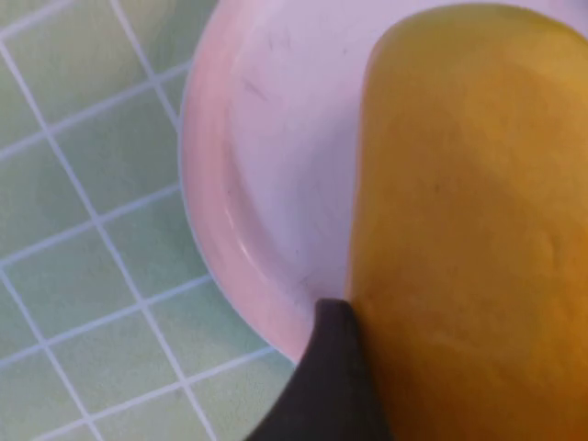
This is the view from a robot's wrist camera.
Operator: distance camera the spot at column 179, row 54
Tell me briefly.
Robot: The z-distance from the camera to the spot at column 179, row 54 is 20.9 centimeters.
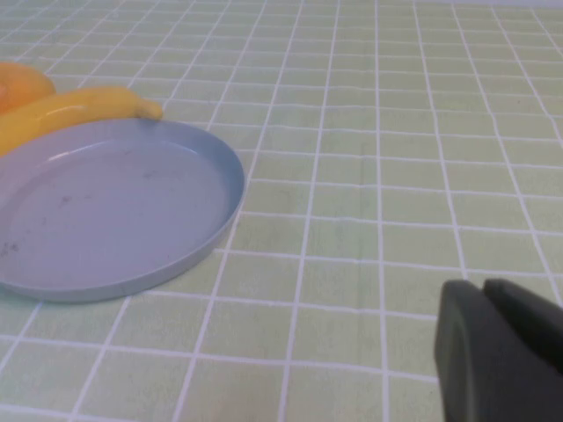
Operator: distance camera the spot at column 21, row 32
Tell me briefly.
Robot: The z-distance from the camera to the spot at column 21, row 32 is 67.2 centimeters.
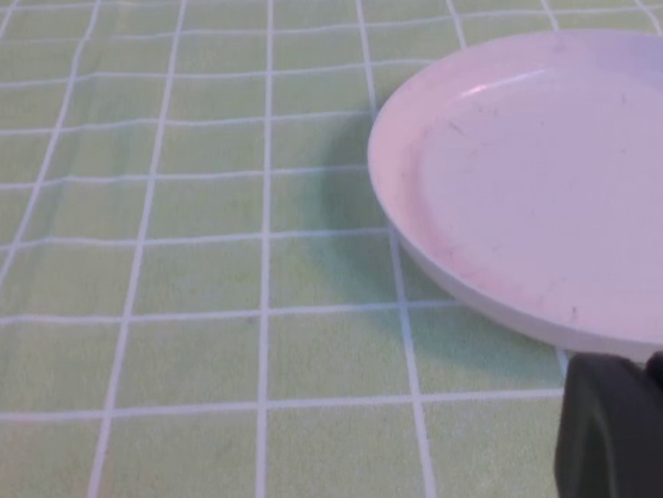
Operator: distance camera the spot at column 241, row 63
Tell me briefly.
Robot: The z-distance from the camera to the spot at column 241, row 63 is 41.4 centimeters.
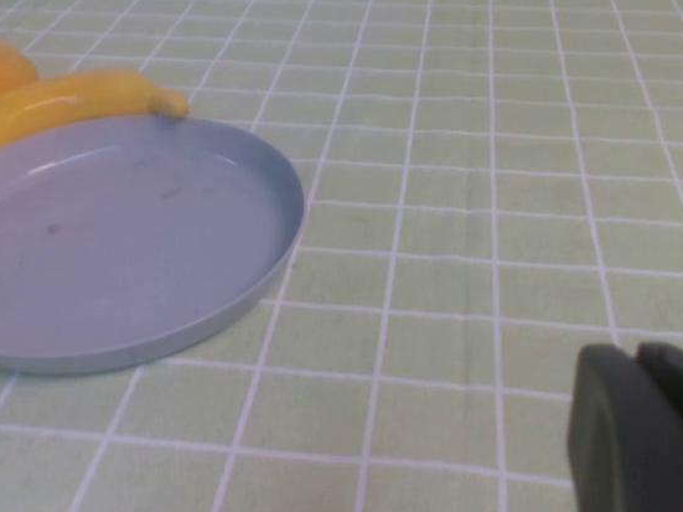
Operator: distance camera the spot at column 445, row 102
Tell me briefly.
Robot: The z-distance from the camera to the spot at column 445, row 102 is 51.4 centimeters.
